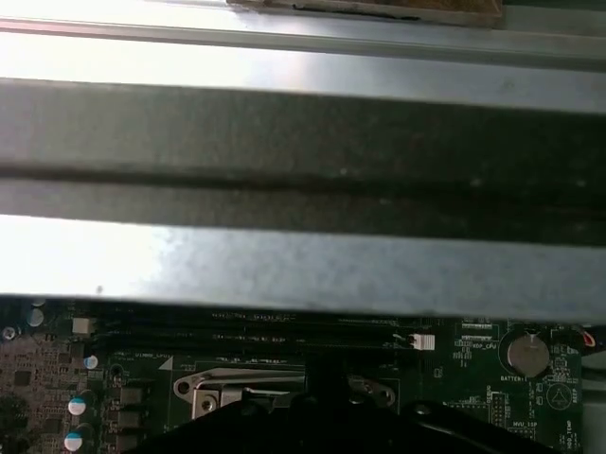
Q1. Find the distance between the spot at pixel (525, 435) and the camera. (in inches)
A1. approx. 6.9 in

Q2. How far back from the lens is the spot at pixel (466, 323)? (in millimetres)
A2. approx. 180 mm

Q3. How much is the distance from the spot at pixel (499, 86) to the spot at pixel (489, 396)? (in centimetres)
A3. approx. 17.0 cm

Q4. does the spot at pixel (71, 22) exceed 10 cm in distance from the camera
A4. yes

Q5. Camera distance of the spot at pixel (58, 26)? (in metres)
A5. approx. 0.214 m

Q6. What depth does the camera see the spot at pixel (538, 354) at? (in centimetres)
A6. approx. 17.4 cm

